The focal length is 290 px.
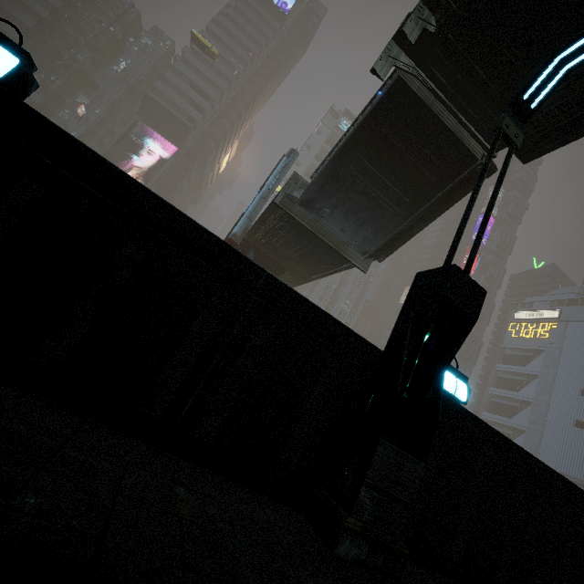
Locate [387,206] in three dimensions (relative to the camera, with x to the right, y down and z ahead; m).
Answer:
(4.06, -3.64, 12.45)

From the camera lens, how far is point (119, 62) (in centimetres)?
5441

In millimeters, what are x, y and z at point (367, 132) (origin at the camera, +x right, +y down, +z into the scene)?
(2790, -5900, 10820)

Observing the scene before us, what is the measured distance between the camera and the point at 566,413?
5400 centimetres

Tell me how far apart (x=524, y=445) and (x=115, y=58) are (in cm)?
10941

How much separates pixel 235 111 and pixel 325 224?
6400 cm

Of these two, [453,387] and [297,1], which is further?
[297,1]

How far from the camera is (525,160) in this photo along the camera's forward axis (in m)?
9.09

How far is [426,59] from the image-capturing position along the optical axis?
371 inches

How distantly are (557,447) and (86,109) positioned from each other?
102242 millimetres

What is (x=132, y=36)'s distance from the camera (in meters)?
58.7

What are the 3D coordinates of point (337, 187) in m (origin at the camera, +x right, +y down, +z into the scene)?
(1.91, -4.42, 12.35)

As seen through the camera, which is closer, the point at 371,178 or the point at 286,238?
the point at 371,178

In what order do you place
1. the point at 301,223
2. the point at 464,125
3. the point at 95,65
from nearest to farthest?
the point at 464,125 < the point at 301,223 < the point at 95,65

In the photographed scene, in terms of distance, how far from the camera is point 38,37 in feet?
158

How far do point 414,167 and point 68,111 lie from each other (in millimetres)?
63909

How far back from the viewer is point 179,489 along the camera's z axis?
2.13 metres

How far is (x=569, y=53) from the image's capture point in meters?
4.12

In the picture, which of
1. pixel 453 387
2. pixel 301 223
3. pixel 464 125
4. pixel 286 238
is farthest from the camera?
pixel 286 238

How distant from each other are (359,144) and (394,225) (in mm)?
3793

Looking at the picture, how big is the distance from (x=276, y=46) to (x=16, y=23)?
1927 inches

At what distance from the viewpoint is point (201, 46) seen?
42.0m

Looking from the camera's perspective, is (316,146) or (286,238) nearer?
(286,238)
